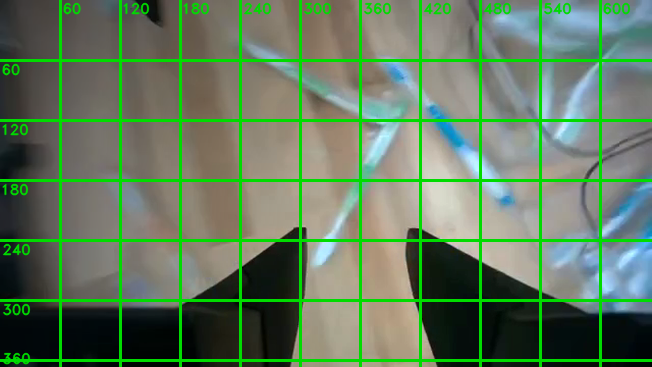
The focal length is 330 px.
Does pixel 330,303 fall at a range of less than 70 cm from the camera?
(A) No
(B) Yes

B

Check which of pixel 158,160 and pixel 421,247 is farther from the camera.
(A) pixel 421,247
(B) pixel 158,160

B

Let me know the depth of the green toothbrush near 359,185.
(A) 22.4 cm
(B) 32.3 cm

B

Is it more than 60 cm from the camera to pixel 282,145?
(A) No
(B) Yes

A

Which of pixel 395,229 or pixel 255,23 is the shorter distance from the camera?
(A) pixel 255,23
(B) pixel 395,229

B

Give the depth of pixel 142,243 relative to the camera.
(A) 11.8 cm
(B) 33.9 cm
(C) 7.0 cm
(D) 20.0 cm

B

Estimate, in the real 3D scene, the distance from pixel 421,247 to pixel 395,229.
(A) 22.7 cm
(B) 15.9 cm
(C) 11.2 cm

A

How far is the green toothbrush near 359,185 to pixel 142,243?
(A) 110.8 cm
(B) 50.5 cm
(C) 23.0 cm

C

